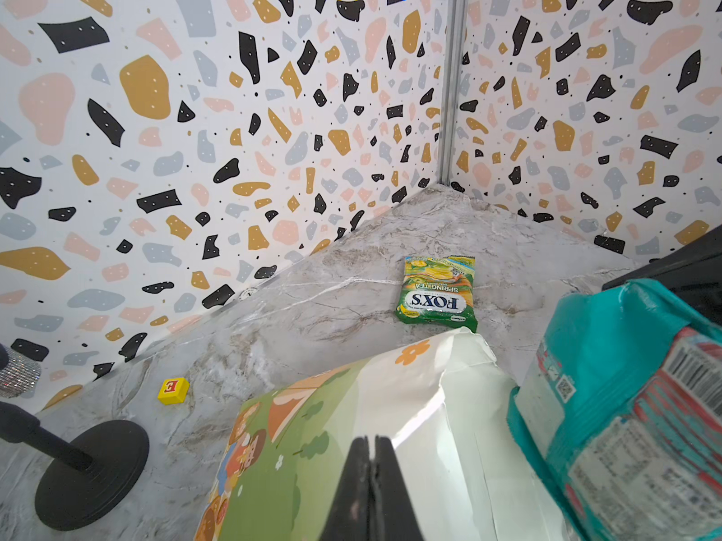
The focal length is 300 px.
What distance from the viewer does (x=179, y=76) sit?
0.430m

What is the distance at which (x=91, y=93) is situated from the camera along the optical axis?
384mm

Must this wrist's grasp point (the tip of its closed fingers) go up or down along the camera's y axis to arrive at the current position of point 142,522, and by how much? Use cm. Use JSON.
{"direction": "down", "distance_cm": 21.0}

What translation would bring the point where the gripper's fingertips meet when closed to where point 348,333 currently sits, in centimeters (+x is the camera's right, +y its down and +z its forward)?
(-2.4, 4.5, 41.1)

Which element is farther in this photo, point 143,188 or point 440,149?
point 440,149

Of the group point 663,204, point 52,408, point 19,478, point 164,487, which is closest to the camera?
point 164,487

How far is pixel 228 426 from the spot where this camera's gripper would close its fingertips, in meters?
0.393

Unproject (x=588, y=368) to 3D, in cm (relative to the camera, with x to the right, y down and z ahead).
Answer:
(13.2, 5.3, 16.6)

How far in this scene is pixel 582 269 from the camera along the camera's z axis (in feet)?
1.823

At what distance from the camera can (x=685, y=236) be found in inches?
21.25

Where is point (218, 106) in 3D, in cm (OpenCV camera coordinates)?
(-21.1, -22.6, 47.3)

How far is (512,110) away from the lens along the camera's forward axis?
0.687m

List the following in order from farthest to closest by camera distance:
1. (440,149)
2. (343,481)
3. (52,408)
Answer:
(440,149)
(52,408)
(343,481)

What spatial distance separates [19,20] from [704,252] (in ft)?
1.937

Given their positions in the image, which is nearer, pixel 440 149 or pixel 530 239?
pixel 530 239

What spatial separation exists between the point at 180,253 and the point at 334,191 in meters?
0.316

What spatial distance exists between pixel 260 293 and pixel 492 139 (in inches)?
25.34

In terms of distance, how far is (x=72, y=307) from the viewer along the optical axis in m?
0.452

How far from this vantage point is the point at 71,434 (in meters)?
0.425

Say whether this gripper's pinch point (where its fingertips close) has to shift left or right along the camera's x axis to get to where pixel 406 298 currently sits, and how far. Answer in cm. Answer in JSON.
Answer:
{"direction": "right", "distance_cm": 7.3}

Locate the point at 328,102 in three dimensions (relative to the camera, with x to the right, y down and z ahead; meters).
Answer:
(-0.059, -0.291, 0.584)

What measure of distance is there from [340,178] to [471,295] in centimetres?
36.4

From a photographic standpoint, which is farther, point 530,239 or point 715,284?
point 530,239

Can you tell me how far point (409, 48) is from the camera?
65.0 cm

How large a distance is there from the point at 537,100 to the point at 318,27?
0.463 meters

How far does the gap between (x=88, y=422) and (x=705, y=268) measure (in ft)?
2.171

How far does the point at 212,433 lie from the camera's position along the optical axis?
40.5cm
